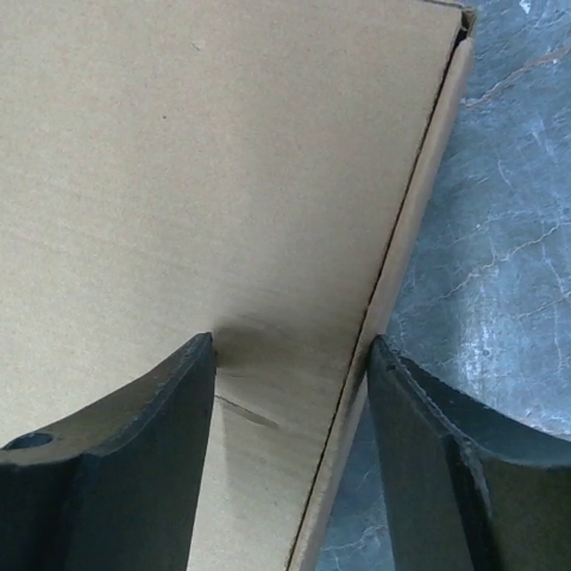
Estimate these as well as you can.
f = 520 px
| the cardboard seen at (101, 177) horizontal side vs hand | left |
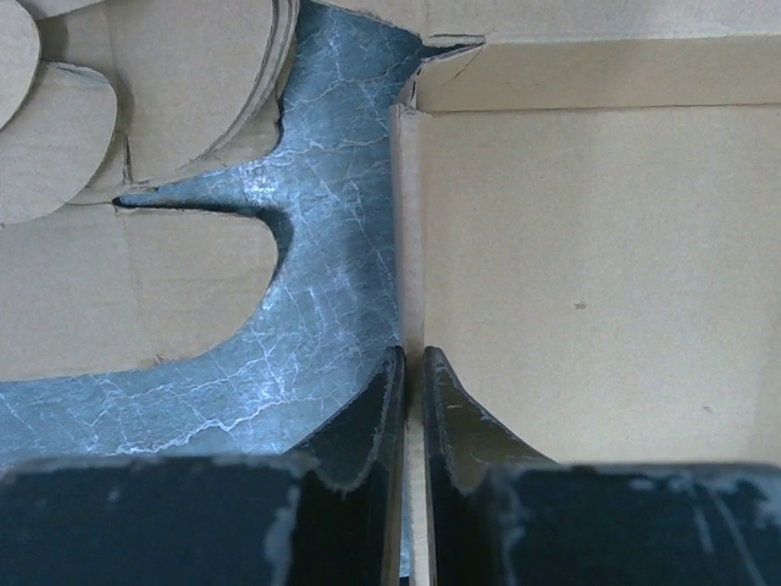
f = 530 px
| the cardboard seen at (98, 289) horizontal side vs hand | left |
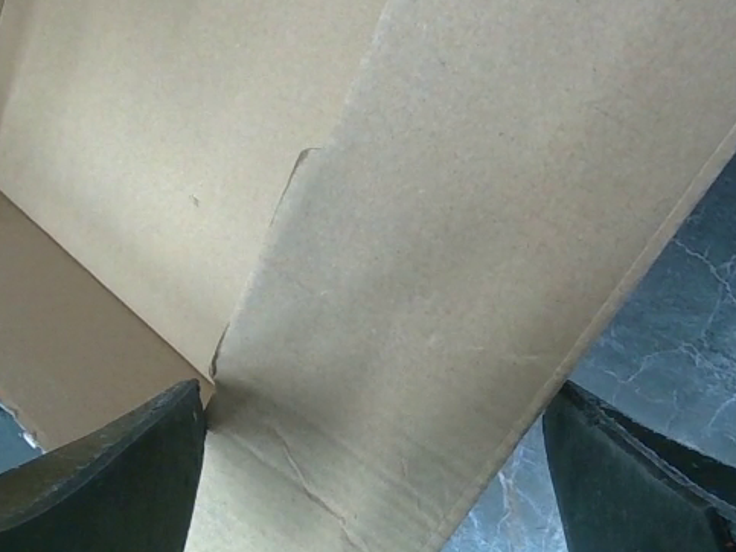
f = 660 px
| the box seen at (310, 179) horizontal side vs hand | left |
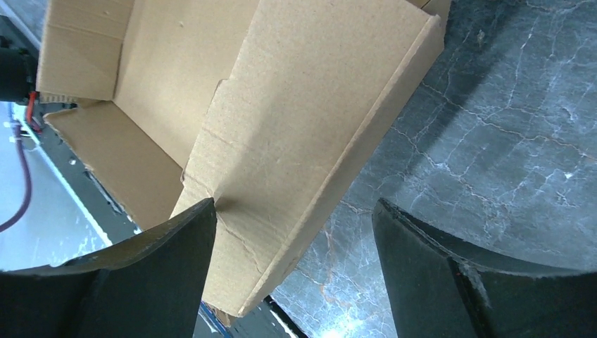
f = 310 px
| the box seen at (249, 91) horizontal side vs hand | left |
